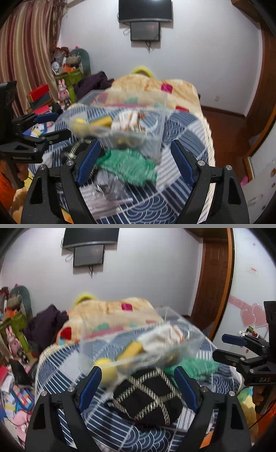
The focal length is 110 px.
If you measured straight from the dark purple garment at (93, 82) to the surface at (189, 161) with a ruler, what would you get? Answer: 80.4 centimeters
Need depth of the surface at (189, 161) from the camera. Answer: 7.3 centimeters
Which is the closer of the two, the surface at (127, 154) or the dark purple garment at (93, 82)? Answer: the surface at (127, 154)
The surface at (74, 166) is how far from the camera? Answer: 6.6 centimeters
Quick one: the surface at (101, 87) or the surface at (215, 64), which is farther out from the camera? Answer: the surface at (215, 64)
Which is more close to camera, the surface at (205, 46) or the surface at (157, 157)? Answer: the surface at (157, 157)
